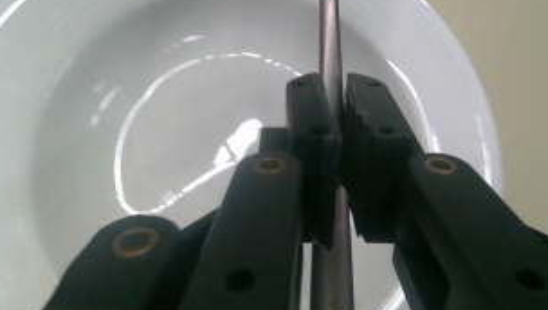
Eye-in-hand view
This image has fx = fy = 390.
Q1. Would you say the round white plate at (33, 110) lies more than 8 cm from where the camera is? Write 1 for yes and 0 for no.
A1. 1

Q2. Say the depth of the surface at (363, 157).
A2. 8.6 cm

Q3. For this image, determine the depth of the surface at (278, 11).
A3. 17.8 cm

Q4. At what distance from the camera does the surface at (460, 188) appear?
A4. 7.1 cm

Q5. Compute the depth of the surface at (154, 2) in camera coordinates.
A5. 16.9 cm

